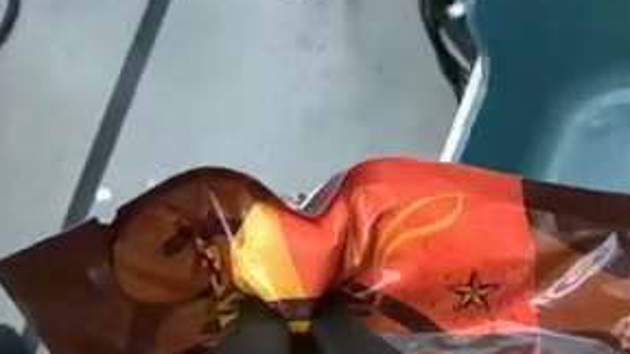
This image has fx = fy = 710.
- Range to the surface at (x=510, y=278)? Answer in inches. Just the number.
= 4.0
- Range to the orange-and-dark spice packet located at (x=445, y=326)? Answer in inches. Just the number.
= 3.9
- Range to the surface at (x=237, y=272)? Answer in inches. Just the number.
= 3.8
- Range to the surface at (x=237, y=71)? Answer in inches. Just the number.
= 58.2
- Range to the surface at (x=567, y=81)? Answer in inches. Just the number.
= 9.8
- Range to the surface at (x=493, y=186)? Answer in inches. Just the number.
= 4.0
